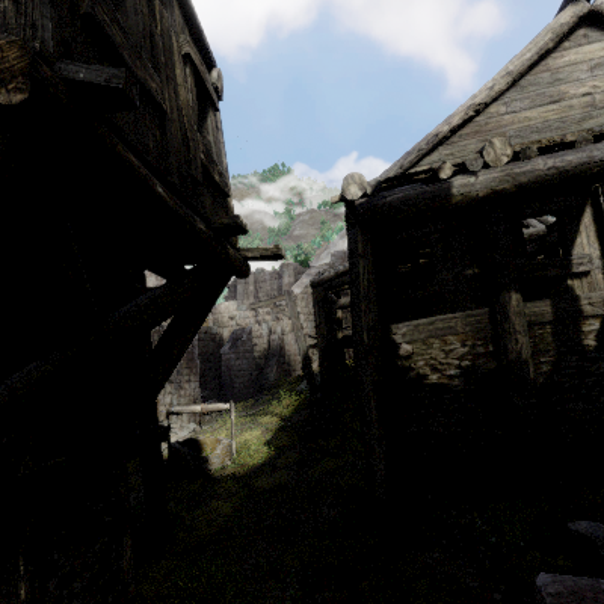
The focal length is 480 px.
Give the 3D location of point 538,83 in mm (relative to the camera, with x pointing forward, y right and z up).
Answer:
(10229, 4450, 4078)

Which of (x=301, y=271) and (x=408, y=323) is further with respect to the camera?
(x=301, y=271)

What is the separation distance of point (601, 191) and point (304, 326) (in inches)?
973

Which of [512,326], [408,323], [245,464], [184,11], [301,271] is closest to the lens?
[184,11]

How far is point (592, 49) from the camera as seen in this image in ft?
33.1

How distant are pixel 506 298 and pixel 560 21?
5.17m

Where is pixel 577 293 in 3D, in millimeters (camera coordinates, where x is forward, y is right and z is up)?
(9607, 5080, 67)

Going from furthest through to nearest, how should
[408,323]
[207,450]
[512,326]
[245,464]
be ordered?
1. [207,450]
2. [245,464]
3. [408,323]
4. [512,326]

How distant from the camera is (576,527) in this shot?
5988mm

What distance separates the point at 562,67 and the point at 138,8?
28.9 ft

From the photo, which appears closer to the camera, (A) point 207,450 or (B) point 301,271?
(A) point 207,450

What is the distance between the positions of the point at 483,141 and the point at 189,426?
1589 cm

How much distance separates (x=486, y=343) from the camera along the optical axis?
380 inches

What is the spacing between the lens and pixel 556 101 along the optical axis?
1018cm

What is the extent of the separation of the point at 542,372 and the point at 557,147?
3.93 meters

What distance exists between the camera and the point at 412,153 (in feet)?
34.3

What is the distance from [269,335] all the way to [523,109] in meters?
23.3

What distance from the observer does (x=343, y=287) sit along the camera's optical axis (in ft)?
79.6

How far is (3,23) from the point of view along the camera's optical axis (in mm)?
2474

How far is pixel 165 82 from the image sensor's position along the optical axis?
4.71 meters

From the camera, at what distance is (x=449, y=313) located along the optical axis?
9.86m

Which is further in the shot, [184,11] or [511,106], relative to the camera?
[511,106]

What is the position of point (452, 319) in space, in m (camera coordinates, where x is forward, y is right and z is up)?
(9.81, 2.89, -0.42)
